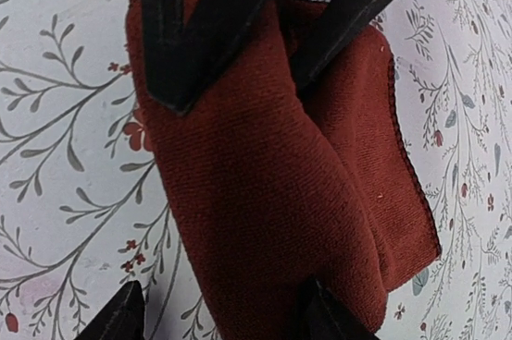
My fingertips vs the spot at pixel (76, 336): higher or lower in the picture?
higher
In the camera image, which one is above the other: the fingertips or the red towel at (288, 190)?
the red towel at (288, 190)
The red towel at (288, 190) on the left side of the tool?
no
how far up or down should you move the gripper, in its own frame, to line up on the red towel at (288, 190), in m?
0.039 up
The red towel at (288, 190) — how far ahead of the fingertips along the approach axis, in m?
0.005
